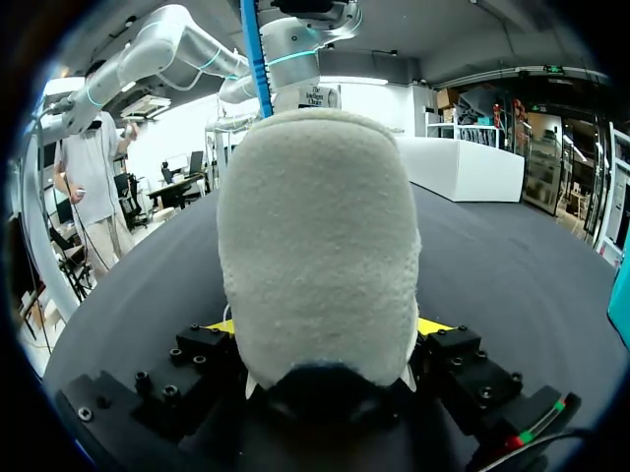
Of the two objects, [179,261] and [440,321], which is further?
[179,261]

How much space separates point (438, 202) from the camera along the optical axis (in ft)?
1.306

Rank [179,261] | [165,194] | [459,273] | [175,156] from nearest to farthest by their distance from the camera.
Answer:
[459,273] < [179,261] < [165,194] < [175,156]

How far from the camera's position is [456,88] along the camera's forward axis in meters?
2.997

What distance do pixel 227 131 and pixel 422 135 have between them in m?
4.322

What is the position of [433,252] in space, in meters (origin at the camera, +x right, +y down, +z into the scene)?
(0.119, 0.012, 0.216)

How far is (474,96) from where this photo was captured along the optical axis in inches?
81.12

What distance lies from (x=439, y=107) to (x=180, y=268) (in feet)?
17.429

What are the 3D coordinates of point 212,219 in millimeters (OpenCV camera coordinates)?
(-230, -44, 357)

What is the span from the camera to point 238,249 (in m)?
0.057

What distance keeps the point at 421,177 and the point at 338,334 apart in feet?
1.861

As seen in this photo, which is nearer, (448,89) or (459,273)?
(459,273)

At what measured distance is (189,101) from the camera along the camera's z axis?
314.8 centimetres

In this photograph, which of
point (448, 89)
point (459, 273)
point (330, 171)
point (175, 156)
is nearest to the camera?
point (330, 171)

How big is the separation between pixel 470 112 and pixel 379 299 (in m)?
4.013

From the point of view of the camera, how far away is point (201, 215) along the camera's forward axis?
1.282 ft

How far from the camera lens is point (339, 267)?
53 mm

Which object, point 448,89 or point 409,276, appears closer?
point 409,276

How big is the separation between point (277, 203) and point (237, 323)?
0.042 meters

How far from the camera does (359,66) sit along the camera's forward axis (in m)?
3.318

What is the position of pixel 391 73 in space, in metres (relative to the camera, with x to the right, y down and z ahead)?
(1.430, -3.929, 3.459)

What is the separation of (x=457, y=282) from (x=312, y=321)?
0.167 metres

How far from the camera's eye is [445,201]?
405 millimetres
